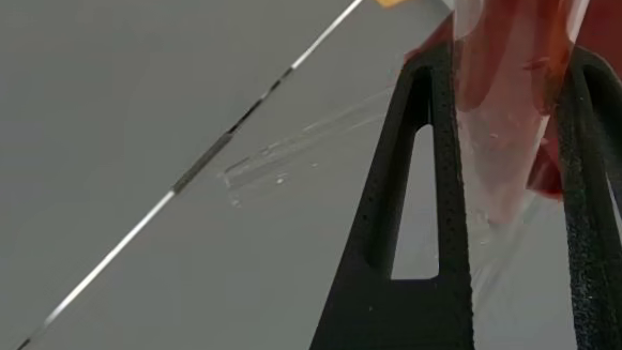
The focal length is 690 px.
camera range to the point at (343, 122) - 44.0 cm.
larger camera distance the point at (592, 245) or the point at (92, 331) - The point at (92, 331).
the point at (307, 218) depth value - 44.4 cm.
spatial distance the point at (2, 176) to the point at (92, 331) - 9.9 cm.
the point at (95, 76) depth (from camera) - 40.9 cm.
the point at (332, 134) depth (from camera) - 44.0 cm.
